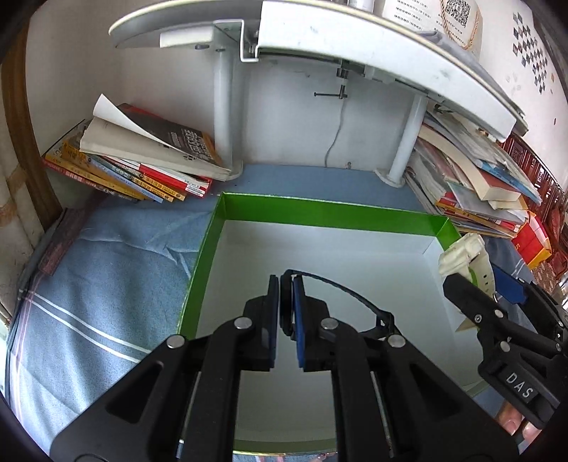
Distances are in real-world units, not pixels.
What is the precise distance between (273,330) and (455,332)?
0.24m

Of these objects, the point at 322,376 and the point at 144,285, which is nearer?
the point at 322,376

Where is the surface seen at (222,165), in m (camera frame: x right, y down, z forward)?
(-0.094, -0.091, 0.317)

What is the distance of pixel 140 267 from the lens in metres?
0.21

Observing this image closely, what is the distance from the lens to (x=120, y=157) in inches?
8.00

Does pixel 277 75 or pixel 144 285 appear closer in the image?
pixel 144 285

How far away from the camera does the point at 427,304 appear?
0.20m

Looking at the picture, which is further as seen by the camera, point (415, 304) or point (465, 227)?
point (465, 227)

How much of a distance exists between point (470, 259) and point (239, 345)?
144 mm

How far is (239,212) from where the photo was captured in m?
0.22

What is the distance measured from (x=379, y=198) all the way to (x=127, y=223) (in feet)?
1.36

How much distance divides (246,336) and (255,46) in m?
0.14

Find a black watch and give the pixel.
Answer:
(341, 288)

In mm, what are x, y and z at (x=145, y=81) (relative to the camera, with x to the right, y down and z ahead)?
(-253, -262, 275)

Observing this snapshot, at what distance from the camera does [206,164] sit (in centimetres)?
28.3

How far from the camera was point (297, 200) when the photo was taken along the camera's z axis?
0.681ft

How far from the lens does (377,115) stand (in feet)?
1.23

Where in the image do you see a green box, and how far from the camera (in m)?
[320,210], 0.215 m

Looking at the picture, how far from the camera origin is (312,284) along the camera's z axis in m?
0.22
